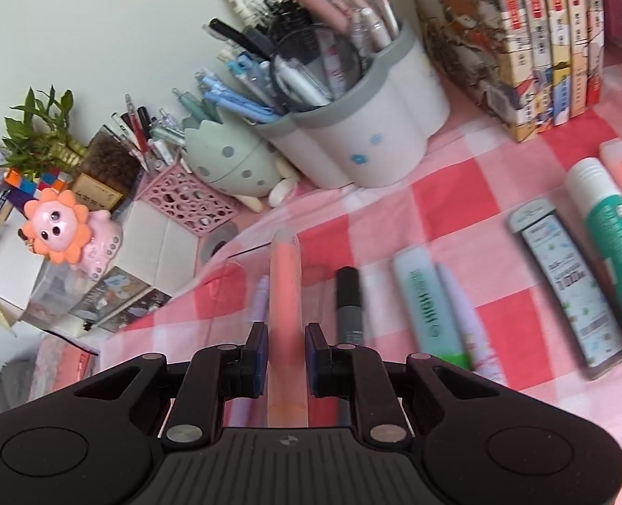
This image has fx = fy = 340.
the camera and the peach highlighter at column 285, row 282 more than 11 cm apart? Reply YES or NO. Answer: YES
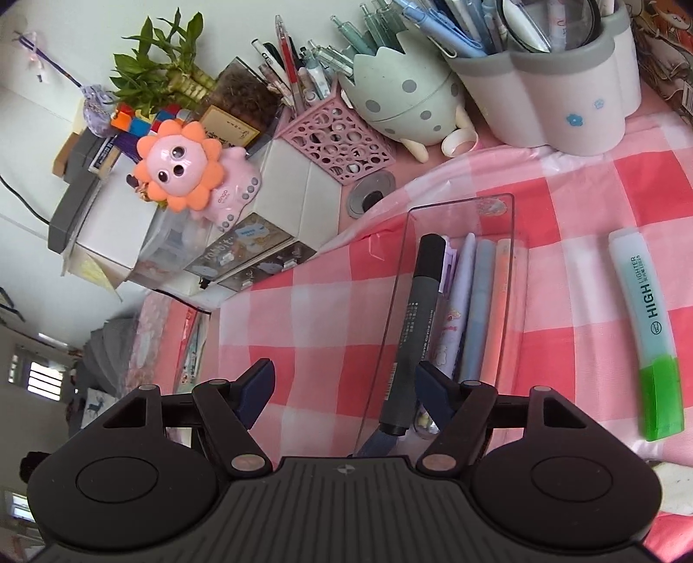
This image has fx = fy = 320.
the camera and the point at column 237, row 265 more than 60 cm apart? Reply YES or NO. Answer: NO
